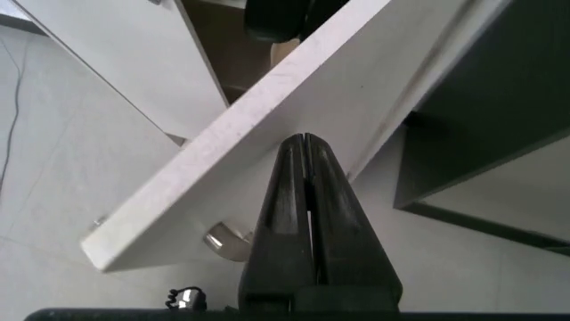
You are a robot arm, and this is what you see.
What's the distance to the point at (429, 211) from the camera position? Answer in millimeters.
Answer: 912
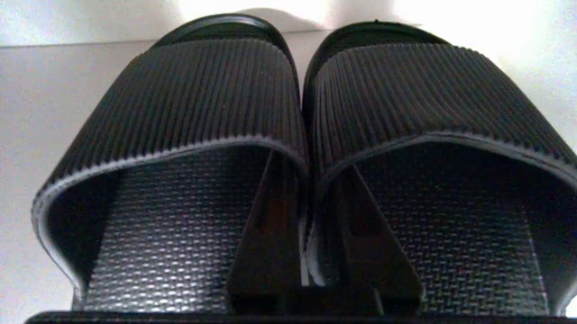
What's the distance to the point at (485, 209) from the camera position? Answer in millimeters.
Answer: 189
